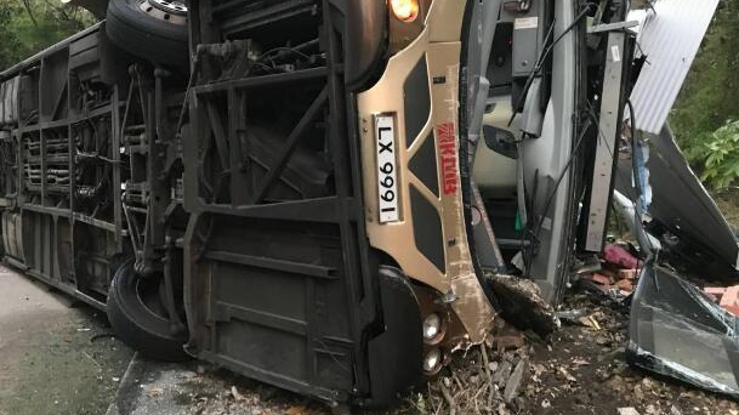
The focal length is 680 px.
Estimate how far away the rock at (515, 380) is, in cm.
297.8
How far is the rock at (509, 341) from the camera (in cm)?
325.0
